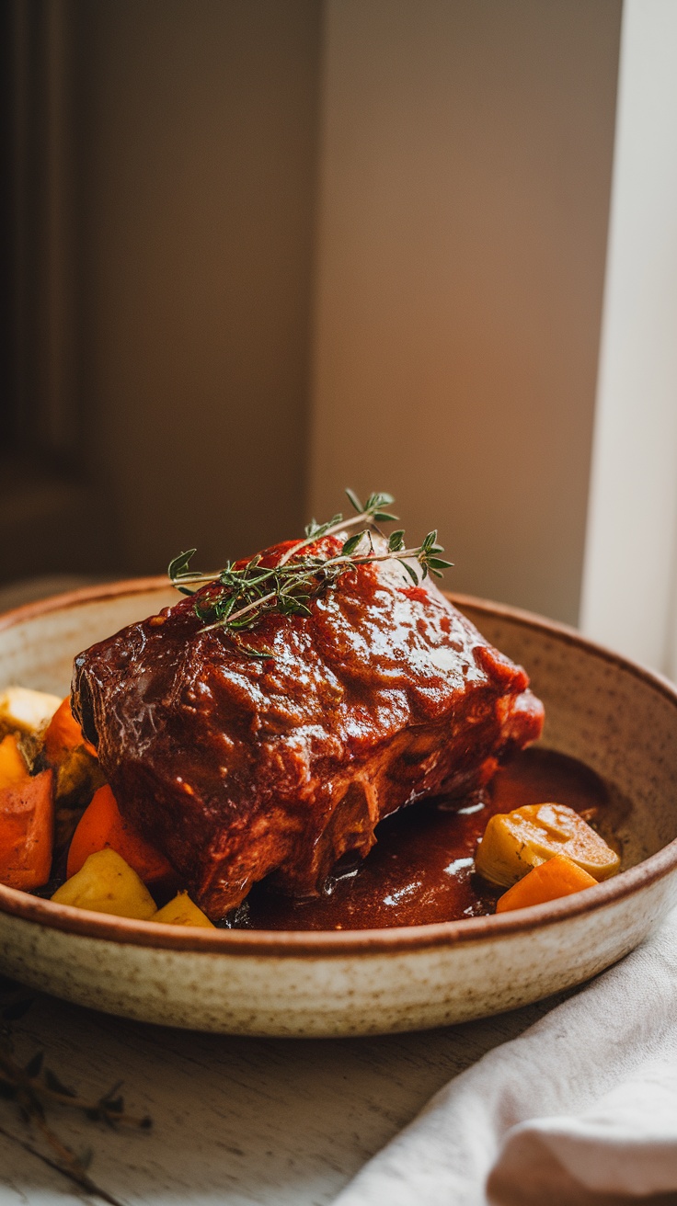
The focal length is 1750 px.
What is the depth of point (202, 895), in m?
0.45
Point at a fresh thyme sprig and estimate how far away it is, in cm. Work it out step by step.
Location: (301, 572)
Edges: (194, 606), (436, 530)
Span in the image = sqrt((436 - 194)^2 + (606 - 530)^2) = 254 px
Real span ≈ 7.1 cm
Distance = focal length * real span / span in the image = 1750 * 7.1 / 254 = 48.9 cm
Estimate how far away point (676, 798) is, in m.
0.52
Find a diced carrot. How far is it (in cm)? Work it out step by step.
Location: (115, 838)
Edges: (81, 818), (170, 877)
Span in the image = sqrt((170 - 81)^2 + (877 - 818)^2) = 107 px
Real span ≈ 2.8 cm
Distance = focal length * real span / span in the image = 1750 * 2.8 / 107 = 45.8 cm
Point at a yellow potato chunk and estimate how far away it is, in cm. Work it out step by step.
Location: (541, 843)
Edges: (479, 846), (614, 850)
Span in the image = sqrt((614 - 479)^2 + (850 - 846)^2) = 135 px
Real span ≈ 3.8 cm
Distance = focal length * real span / span in the image = 1750 * 3.8 / 135 = 49.3 cm
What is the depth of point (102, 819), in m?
0.46
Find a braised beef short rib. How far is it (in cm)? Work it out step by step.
Location: (297, 726)
Edges: (105, 769), (525, 676)
Span in the image = sqrt((525 - 105)^2 + (769 - 676)^2) = 430 px
Real span ≈ 11.4 cm
Distance = focal length * real span / span in the image = 1750 * 11.4 / 430 = 46.4 cm
